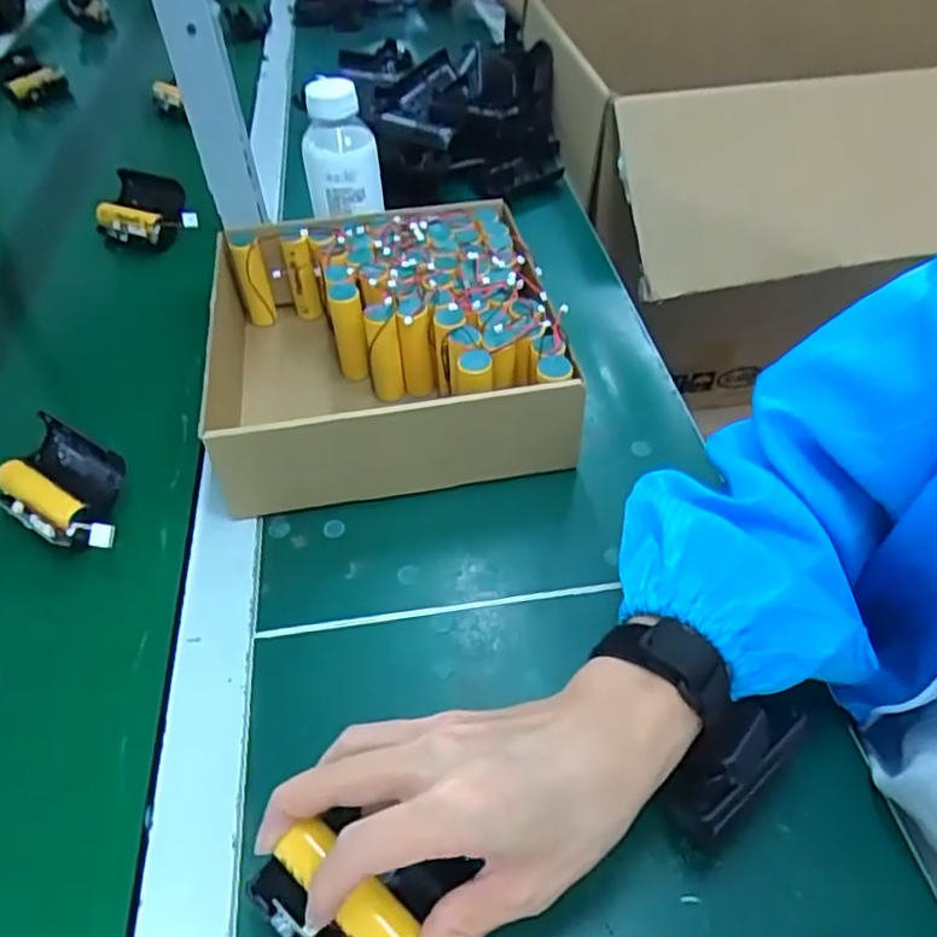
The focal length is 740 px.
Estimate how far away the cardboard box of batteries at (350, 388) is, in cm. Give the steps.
Endpoints: (202, 383), (585, 383)
True size ≈ 27.4 cm
Size in the image = 585 − 202 = 383 px
Depth = focal length × true size / size in the image = 740 × 27.4 / 383 = 52.9 cm
